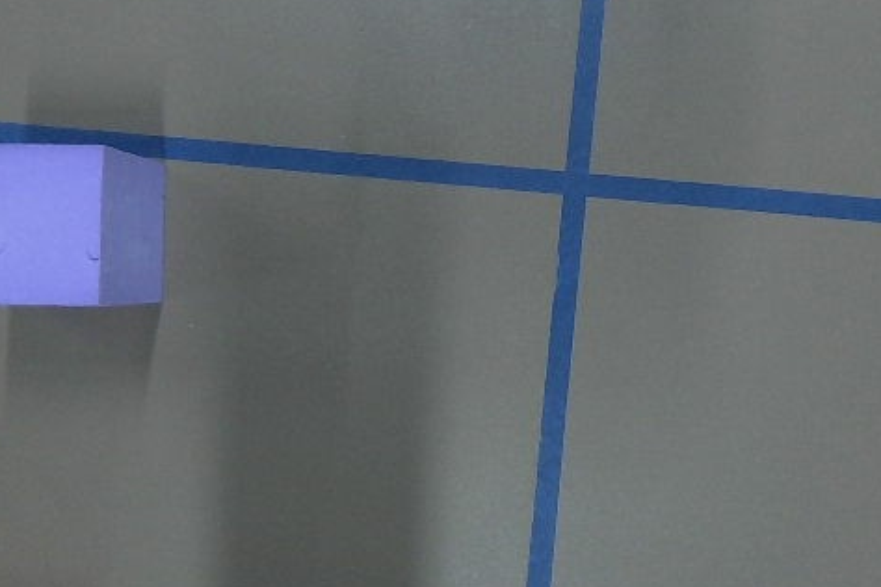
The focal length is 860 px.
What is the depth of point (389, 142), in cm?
37.6
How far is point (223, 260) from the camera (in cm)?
37.7
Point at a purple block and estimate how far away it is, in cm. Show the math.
Location: (49, 221)
Edges: (51, 303), (54, 145)
Apparent size = sqrt((54 - 51)**2 + (303 - 145)**2) = 158 px
Physical size ~ 5.9 cm
Distance from the camera = focal length * physical size / apparent size = 860 * 5.9 / 158 = 32.1 cm
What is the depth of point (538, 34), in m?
0.376
